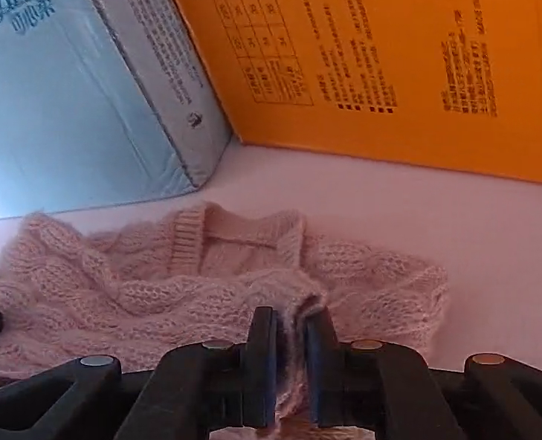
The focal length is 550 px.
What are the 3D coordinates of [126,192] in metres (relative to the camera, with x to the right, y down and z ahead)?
(-0.087, -0.016, 0.329)

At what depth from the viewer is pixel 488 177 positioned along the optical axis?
244 mm

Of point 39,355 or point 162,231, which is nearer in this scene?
point 39,355

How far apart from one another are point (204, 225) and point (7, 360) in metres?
0.11

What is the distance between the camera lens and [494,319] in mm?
192

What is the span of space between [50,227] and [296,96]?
0.14 meters

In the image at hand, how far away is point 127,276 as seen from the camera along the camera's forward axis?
258 millimetres

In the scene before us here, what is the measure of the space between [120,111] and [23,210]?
143 mm

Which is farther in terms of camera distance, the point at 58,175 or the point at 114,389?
the point at 58,175

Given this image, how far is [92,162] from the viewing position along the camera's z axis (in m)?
0.32

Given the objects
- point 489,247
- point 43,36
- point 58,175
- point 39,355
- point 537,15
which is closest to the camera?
point 537,15

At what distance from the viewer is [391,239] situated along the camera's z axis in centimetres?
24.1

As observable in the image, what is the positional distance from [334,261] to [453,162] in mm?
83

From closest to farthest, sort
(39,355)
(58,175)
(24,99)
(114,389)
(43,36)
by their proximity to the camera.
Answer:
(114,389) < (39,355) < (43,36) < (24,99) < (58,175)

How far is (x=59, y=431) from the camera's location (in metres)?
0.07

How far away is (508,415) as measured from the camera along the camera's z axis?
69 mm

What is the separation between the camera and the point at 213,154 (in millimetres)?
320

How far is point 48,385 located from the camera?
0.263 feet

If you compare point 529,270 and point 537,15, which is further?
point 529,270

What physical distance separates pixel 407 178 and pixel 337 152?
1.76 inches

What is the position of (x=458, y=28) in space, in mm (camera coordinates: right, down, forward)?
(72, -74, 198)

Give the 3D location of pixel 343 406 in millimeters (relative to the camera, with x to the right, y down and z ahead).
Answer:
(12, 33, 93)

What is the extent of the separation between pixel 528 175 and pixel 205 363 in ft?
0.62
